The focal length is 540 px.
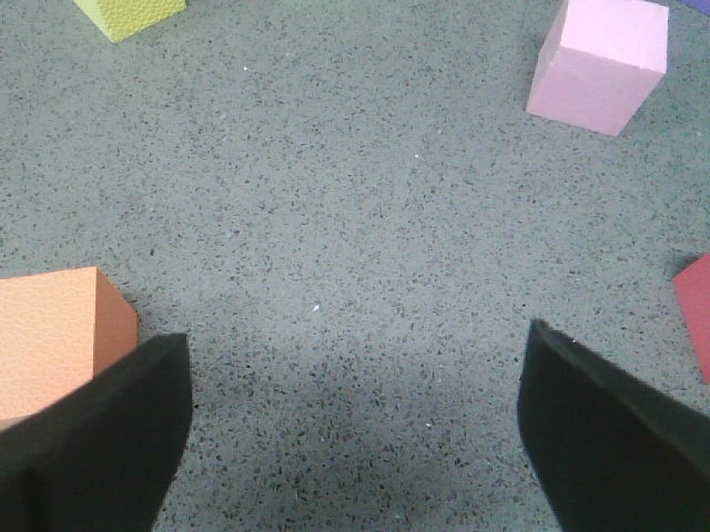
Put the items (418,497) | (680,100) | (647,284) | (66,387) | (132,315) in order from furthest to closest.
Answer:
(680,100) → (647,284) → (132,315) → (418,497) → (66,387)

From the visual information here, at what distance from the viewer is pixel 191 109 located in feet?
1.180

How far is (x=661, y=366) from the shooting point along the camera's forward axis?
11.64 inches

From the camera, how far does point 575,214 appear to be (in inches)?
13.31

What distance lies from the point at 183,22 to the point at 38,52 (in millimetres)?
99

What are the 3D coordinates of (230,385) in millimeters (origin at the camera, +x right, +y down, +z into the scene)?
(-64, 73, 278)

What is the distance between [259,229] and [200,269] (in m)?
0.040

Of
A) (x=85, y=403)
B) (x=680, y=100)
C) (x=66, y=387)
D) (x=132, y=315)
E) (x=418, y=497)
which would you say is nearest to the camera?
(x=85, y=403)

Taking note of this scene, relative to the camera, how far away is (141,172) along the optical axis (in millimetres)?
335

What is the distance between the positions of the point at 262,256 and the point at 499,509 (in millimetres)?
178

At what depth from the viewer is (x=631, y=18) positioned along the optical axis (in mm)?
335

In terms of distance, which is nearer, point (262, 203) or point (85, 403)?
point (85, 403)

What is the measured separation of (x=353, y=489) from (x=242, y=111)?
240mm

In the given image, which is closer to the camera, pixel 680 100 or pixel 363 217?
pixel 363 217

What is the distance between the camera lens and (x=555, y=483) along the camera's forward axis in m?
0.095

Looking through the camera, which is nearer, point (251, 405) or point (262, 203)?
point (251, 405)

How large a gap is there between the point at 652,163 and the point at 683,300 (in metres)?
0.099

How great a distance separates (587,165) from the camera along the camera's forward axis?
356 millimetres

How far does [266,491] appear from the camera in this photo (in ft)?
0.842

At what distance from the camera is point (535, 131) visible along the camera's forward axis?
367 mm

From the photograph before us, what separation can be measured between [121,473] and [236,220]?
9.78 inches

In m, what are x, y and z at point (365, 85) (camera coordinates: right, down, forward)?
(0.007, -0.108, 0.378)

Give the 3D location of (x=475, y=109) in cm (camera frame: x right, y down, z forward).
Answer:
(8.2, -9.0, 37.3)
